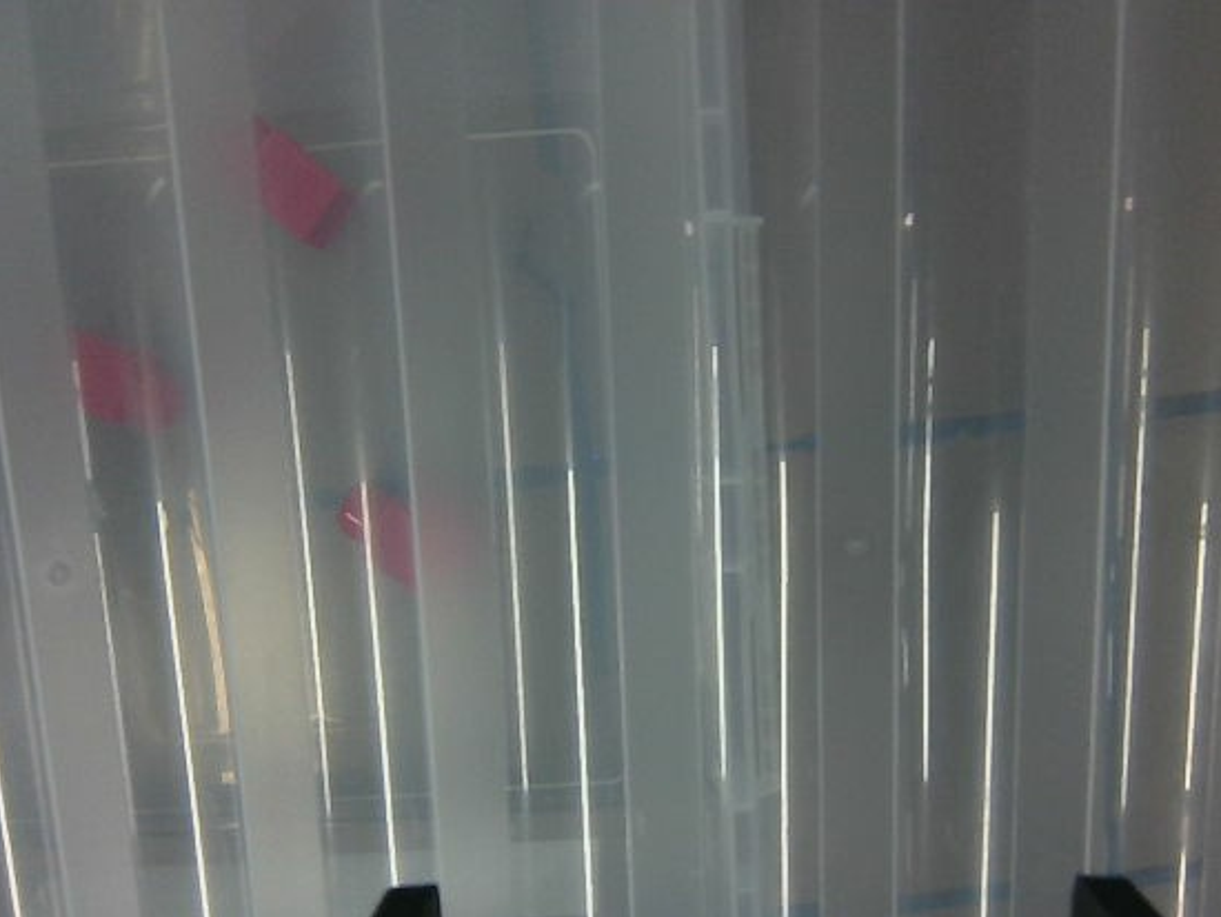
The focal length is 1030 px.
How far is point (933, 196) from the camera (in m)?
0.30
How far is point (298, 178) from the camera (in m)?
0.30
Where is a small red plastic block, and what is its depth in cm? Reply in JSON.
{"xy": [303, 194], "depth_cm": 30.0}
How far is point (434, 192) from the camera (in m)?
0.30
